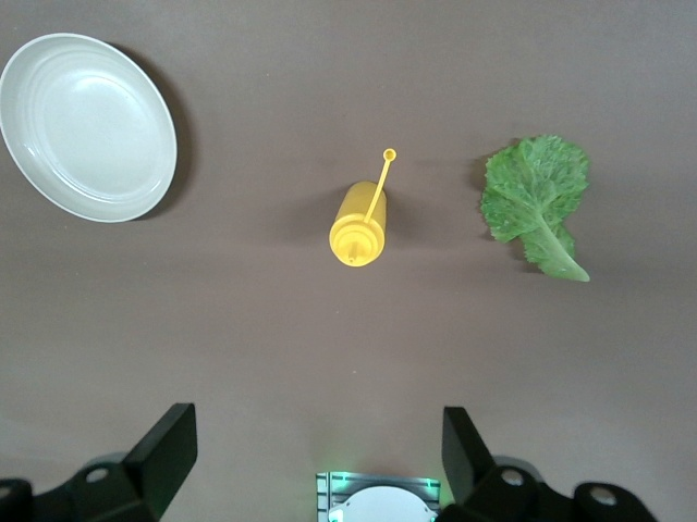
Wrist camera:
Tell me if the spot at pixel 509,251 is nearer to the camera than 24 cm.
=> No.
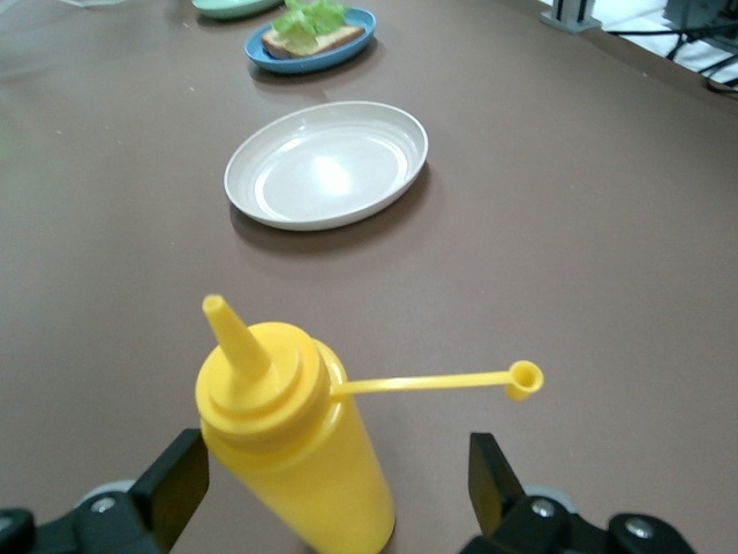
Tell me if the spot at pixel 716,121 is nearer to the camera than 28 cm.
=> No.
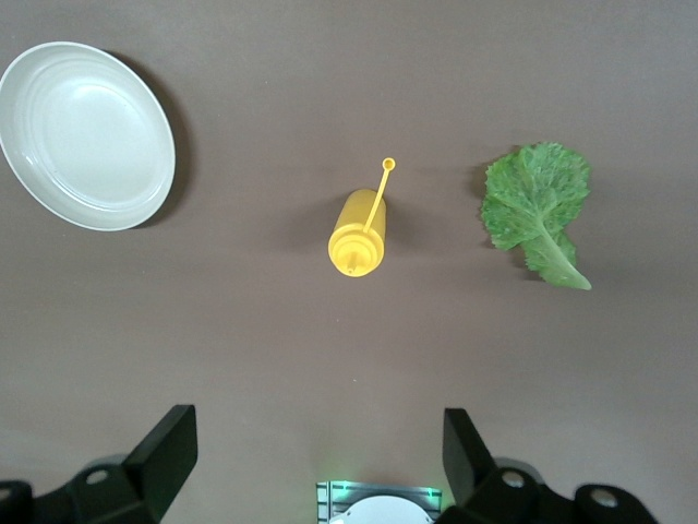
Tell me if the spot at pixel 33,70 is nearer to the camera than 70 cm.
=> Yes.
